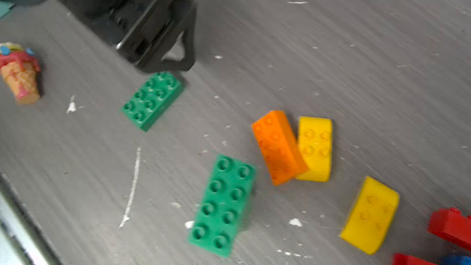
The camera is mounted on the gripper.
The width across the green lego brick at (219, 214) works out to 3.2cm.
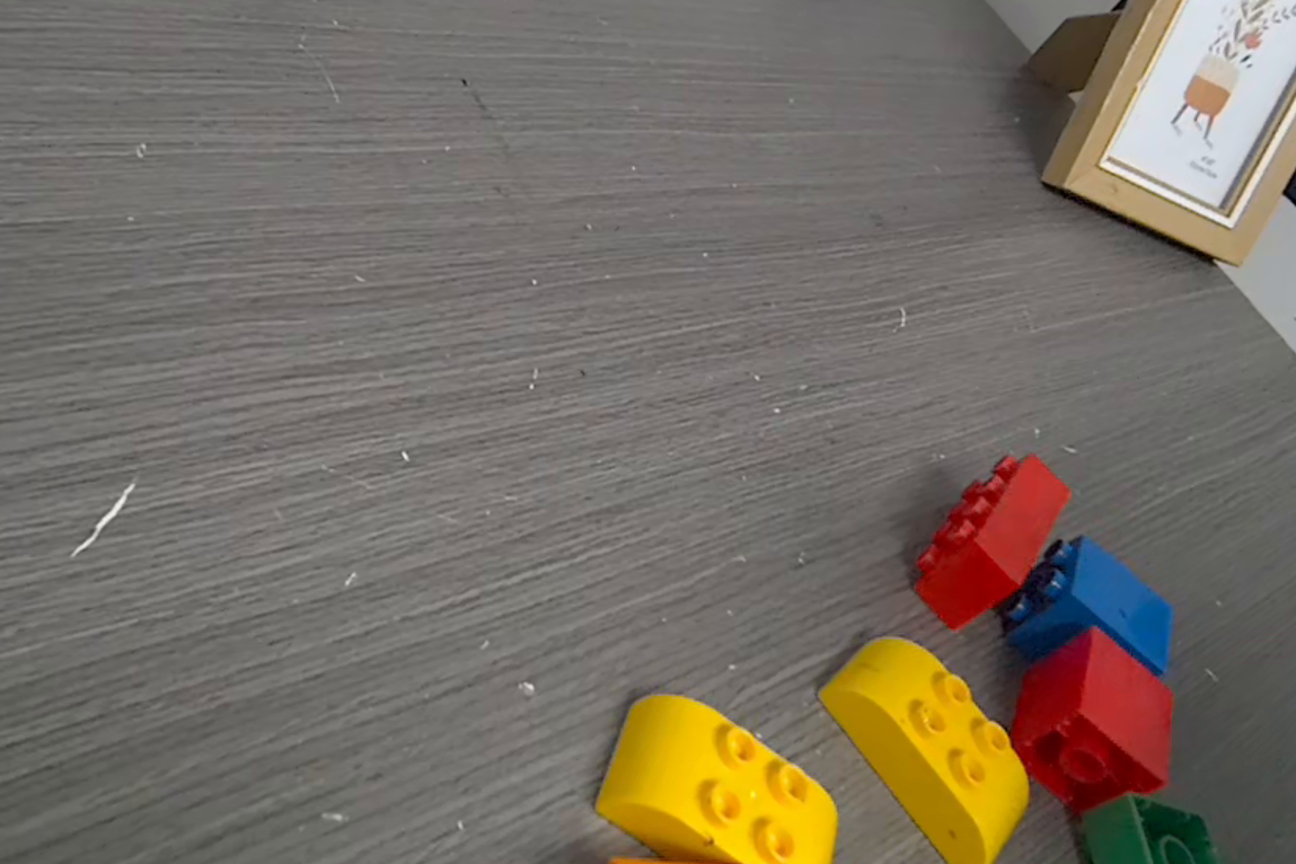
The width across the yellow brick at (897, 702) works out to 3.6cm.
